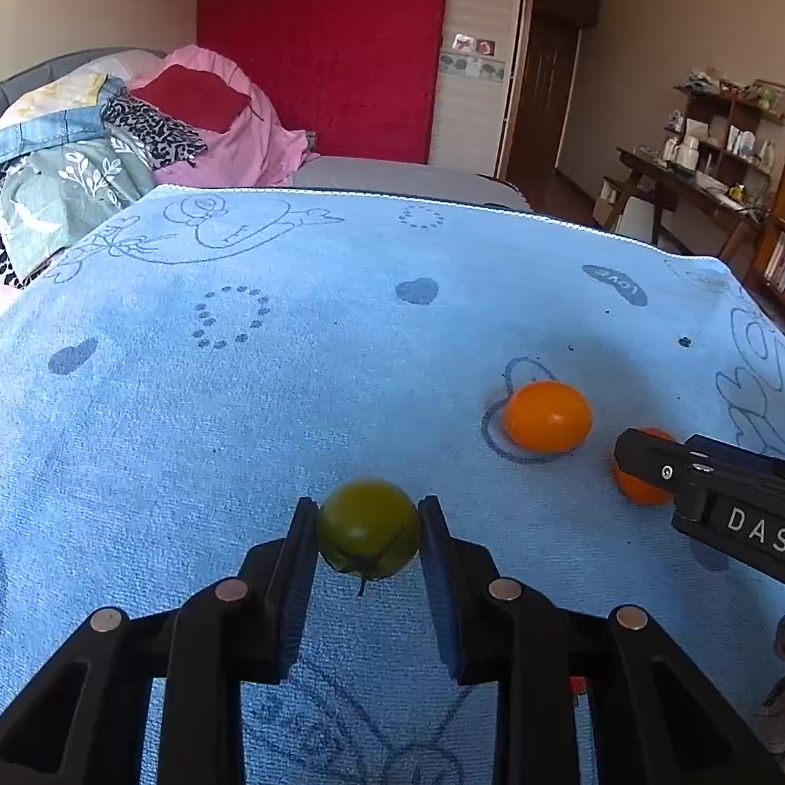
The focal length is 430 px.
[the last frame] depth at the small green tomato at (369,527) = 10.9 centimeters.
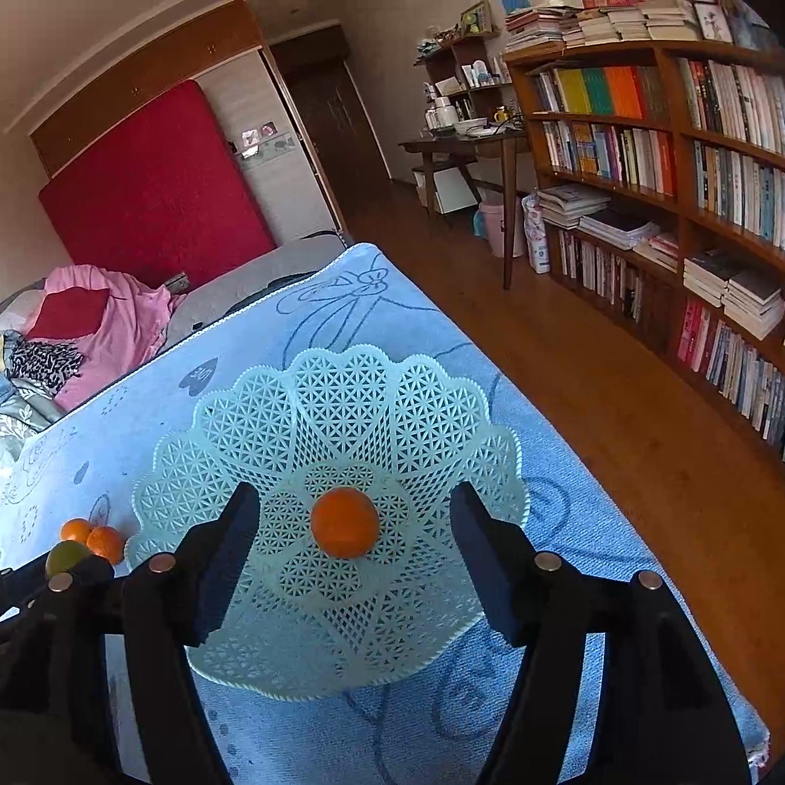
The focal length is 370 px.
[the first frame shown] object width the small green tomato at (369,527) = 3.0 centimeters.
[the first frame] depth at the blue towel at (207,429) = 18.9 centimeters.
